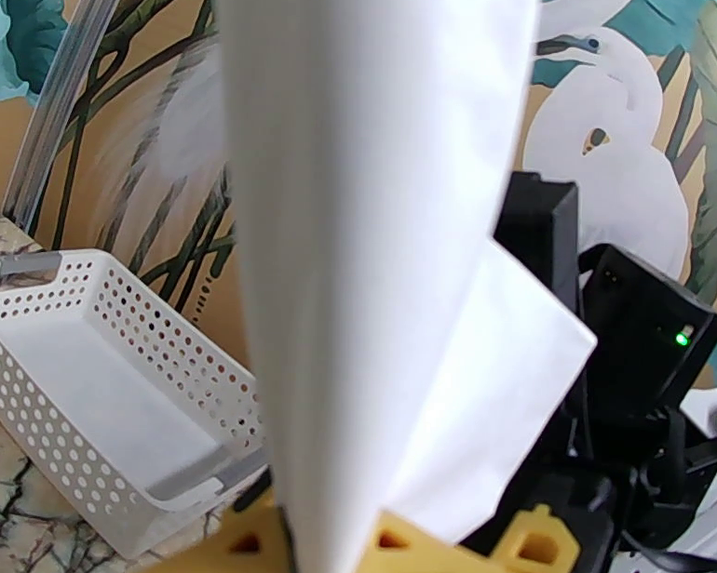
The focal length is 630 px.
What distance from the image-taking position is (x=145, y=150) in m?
0.73

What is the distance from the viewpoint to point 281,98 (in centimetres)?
6.1

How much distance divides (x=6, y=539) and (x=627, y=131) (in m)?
0.68

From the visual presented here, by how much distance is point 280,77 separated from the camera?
0.06 metres

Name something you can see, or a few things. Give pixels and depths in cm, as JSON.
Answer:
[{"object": "napkin", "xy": [371, 141], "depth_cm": 5.9}]

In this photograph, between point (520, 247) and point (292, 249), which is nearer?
point (292, 249)

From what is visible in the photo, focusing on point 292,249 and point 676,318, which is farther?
point 676,318

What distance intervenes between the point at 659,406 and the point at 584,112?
0.46m

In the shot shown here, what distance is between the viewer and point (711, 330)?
0.750ft

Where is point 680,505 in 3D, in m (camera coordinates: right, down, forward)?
(0.158, 0.110, 0.258)

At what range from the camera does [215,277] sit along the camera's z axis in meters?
0.74

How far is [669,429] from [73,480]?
389 mm

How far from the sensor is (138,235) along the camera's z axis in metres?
0.76

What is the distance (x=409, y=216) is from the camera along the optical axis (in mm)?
62

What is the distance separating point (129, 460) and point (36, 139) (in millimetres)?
475

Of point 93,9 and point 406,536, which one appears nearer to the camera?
point 406,536

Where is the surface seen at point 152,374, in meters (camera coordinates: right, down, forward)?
(-0.210, 0.093, 0.613)

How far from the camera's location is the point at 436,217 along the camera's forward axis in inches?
2.51
